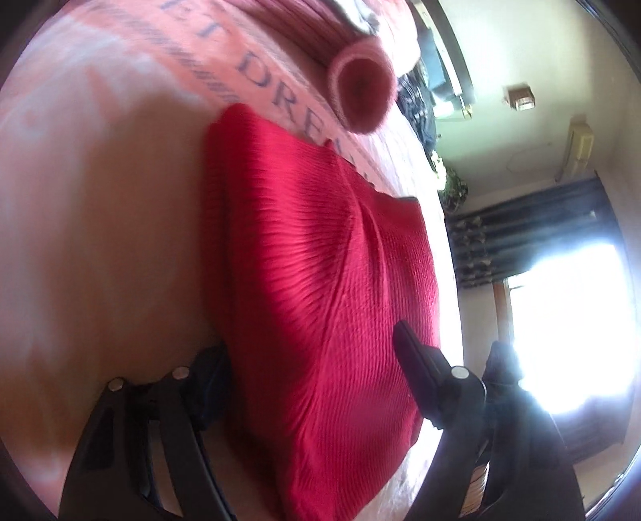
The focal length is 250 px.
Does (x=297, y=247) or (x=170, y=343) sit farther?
(x=297, y=247)

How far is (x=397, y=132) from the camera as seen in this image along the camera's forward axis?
613mm

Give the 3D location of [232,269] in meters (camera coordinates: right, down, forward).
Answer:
(-0.035, 0.003, 0.091)

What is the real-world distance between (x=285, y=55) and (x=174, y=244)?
0.23 m

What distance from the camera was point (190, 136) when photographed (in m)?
0.10

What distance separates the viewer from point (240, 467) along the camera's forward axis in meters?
0.08

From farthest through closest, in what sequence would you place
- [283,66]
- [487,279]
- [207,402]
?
[487,279] → [283,66] → [207,402]

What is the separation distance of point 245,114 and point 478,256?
295.6 cm

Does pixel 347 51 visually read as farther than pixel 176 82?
Yes

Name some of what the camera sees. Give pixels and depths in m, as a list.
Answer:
- folded red sweater (320,281): 0.107 m
- rolled pink cuff (362,93): 0.233 m

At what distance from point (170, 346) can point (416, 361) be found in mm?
96

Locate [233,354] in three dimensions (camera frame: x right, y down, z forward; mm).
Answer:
(-35, 36, 88)

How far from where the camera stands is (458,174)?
230.6cm

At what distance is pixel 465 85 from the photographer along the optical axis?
1234 millimetres

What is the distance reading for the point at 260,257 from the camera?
86mm

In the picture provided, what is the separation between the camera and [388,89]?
0.21 meters

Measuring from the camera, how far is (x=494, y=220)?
239.1cm
